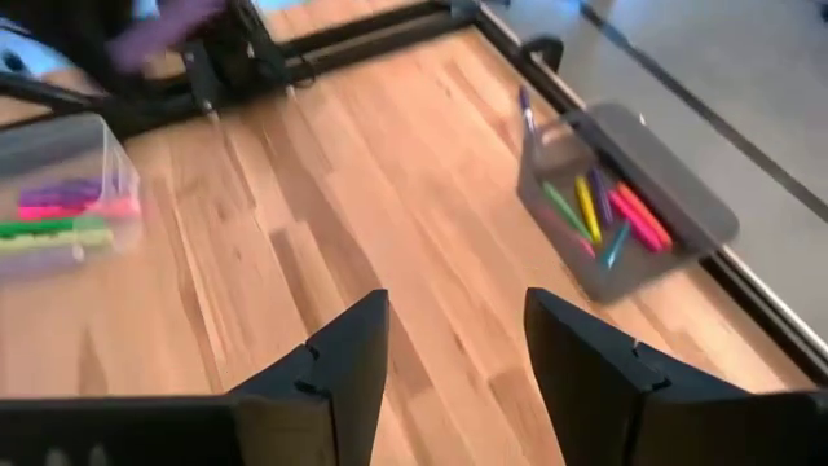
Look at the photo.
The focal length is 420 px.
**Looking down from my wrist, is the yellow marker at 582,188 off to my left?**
nope

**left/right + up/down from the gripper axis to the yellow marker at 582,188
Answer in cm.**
right by 17.9 cm, then down by 6.6 cm

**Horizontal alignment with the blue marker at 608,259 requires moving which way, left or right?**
right

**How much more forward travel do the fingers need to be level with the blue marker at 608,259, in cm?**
31.1 cm

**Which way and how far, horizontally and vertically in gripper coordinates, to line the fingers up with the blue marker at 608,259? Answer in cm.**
right by 18.7 cm, then down by 12.5 cm

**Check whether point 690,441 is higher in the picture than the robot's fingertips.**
nope

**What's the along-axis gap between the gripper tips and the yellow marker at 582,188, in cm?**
38.6 cm

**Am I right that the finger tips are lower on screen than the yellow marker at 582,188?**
yep

